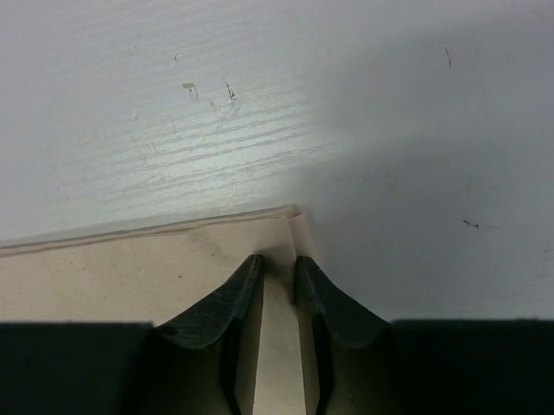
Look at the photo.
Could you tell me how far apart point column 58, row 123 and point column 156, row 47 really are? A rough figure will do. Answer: 2 inches
